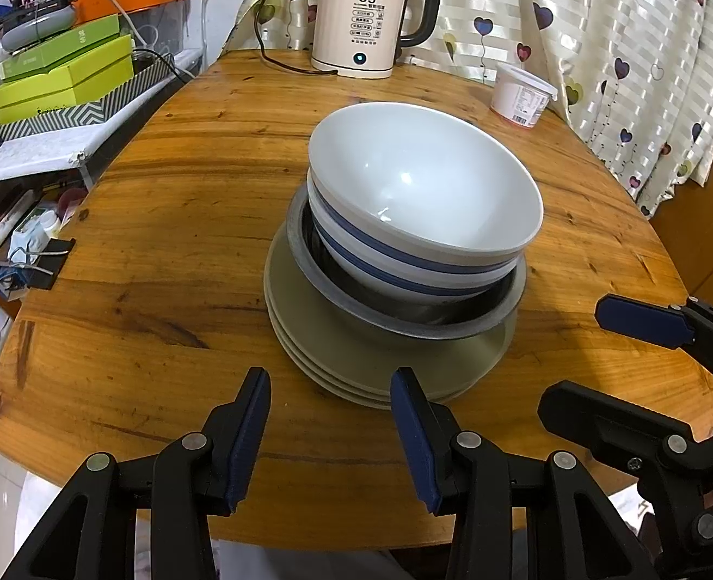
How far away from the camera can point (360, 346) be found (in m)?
0.157

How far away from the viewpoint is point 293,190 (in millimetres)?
262

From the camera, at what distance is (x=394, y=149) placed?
174 mm

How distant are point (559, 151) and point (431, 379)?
51.0 centimetres

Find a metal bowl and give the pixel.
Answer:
(401,318)

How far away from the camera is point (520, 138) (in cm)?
43.6

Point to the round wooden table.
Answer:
(167, 231)

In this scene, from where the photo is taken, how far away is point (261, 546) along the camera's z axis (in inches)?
4.70

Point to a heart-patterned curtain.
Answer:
(629, 35)

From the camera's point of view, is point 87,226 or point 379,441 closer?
point 379,441

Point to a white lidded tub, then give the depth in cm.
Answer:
(521, 95), 42.6 cm

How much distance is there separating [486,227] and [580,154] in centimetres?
51.9

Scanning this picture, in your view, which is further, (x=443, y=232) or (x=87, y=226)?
(x=87, y=226)

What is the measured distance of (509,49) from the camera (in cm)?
57.1

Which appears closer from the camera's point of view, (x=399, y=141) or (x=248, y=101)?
(x=399, y=141)

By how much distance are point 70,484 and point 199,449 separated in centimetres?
3.7

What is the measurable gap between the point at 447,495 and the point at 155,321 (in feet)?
0.605

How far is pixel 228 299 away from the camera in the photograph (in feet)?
0.641

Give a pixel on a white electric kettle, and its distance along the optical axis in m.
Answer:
(368,19), 0.386 m

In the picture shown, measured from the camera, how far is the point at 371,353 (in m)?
0.155

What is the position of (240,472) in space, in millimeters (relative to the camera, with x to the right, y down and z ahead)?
(-28, 47, 72)

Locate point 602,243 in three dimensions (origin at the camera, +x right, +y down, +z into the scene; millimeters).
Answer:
(290, -54, 312)
